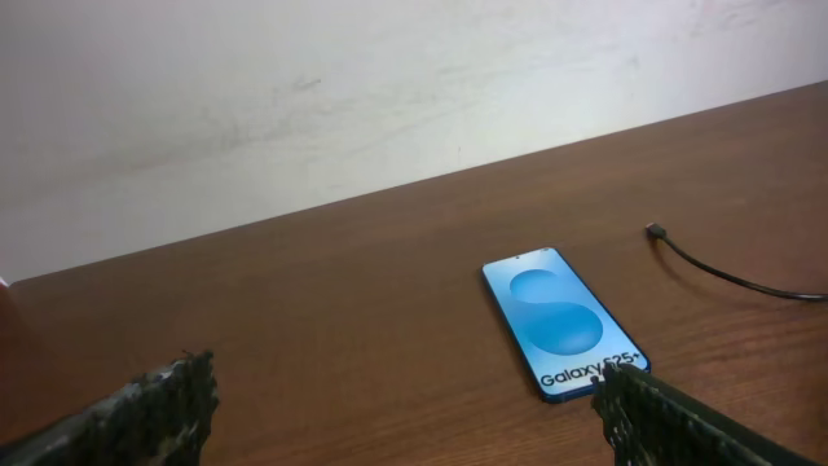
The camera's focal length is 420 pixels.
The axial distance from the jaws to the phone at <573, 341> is 16.9 centimeters.
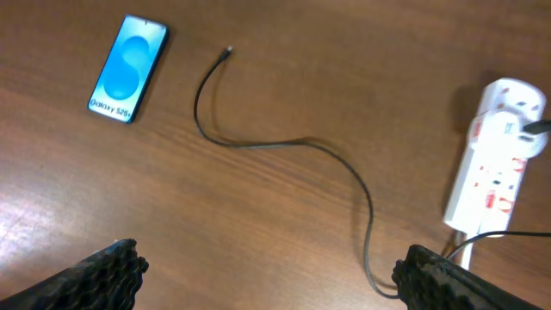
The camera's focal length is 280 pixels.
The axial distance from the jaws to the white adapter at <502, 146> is 23.3 centimeters.
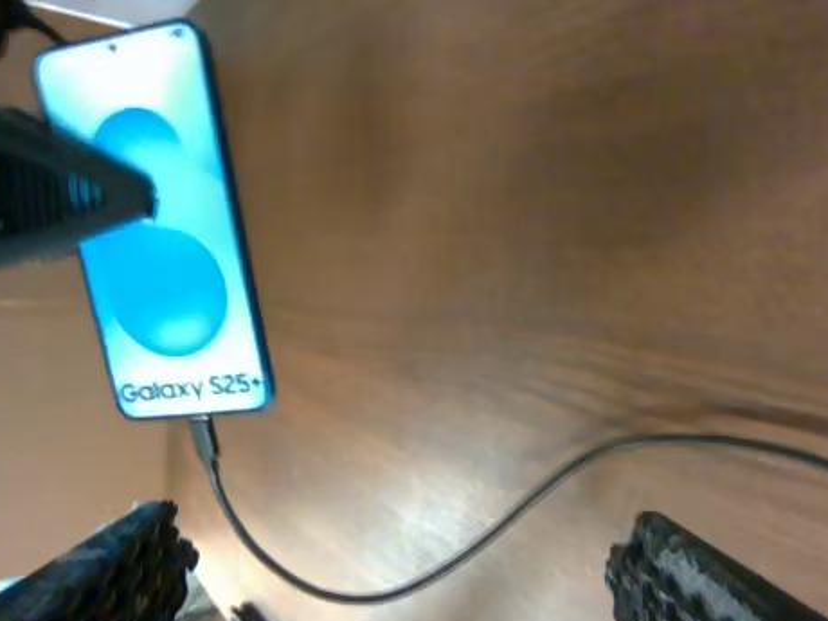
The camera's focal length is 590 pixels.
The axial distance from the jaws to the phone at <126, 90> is 17.4 centimeters.
